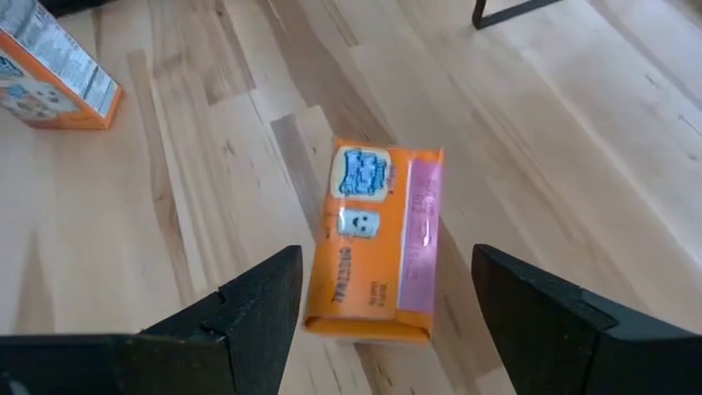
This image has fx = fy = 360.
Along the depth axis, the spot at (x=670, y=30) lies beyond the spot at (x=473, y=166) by forty-two millimetres.
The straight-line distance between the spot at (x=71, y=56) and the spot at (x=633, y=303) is four hundred twenty-three millimetres.
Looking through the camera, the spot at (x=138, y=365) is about thirty-nine millimetres away.
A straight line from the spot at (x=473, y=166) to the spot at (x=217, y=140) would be two hundred three millimetres long.
